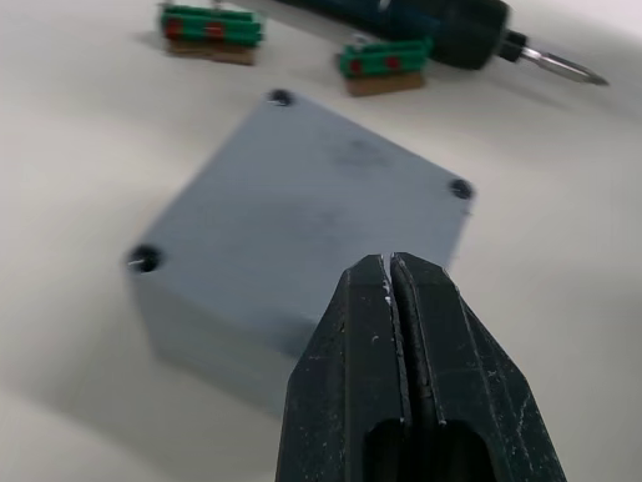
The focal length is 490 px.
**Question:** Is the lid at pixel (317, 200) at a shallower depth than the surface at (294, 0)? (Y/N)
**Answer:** Y

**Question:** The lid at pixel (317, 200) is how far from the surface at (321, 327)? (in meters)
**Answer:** About 0.071 m

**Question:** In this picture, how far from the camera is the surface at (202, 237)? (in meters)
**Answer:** About 0.124 m

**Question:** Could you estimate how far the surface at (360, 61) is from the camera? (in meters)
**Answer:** About 0.233 m

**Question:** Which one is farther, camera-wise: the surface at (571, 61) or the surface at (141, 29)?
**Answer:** The surface at (571, 61)

